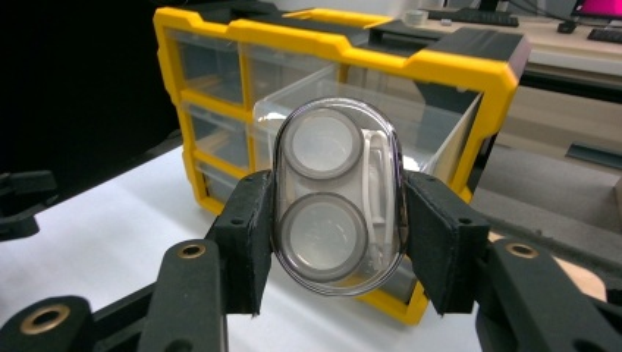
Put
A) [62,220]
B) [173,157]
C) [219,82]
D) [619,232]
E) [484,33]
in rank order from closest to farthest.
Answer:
[484,33]
[219,82]
[62,220]
[173,157]
[619,232]

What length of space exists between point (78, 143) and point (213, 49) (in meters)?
1.292

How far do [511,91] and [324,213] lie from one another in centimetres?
19.0

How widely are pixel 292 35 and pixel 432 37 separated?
0.409 feet

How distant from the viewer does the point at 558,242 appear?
4.430ft

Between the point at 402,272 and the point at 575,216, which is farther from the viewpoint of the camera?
the point at 575,216

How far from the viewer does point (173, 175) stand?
63.5 centimetres

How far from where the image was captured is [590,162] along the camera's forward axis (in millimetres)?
1216

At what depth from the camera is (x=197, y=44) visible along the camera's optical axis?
0.362 meters

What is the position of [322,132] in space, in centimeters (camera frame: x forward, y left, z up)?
(8.9, -0.3, 1.2)

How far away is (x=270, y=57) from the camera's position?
0.310m

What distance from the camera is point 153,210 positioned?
0.548 metres

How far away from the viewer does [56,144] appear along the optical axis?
49.61 inches

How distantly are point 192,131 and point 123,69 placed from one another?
112.7 cm

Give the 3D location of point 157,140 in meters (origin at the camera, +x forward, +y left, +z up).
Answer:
(1.624, 0.780, 0.182)

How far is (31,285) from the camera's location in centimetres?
42.4

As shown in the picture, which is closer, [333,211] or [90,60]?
[333,211]
